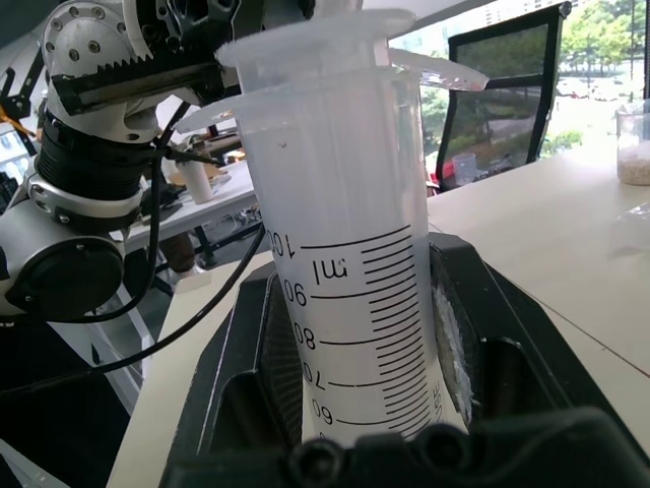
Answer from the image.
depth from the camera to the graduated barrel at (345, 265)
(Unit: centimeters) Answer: 7.1
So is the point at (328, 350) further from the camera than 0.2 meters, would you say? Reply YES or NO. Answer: NO
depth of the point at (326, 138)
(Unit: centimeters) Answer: 6.7
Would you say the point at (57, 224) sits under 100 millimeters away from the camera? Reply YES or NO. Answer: NO
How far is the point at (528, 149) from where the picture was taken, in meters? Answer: 0.920
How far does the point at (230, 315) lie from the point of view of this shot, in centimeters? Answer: 7.3
